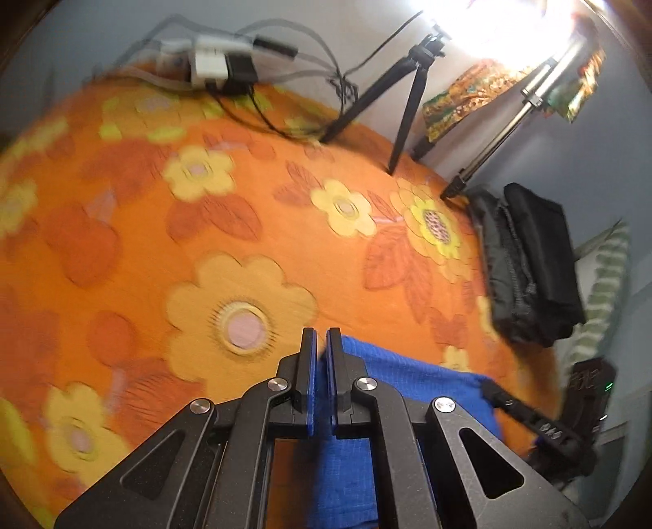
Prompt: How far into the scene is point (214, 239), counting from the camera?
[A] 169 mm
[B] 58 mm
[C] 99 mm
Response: A

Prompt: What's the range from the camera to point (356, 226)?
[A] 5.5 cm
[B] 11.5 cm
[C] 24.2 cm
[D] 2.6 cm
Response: C

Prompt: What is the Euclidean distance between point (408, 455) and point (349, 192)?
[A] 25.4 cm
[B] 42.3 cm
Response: A

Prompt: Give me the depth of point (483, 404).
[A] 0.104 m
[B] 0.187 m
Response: B

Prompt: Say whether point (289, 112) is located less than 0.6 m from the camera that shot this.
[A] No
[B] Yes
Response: B

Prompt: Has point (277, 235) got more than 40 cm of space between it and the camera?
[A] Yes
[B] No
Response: B

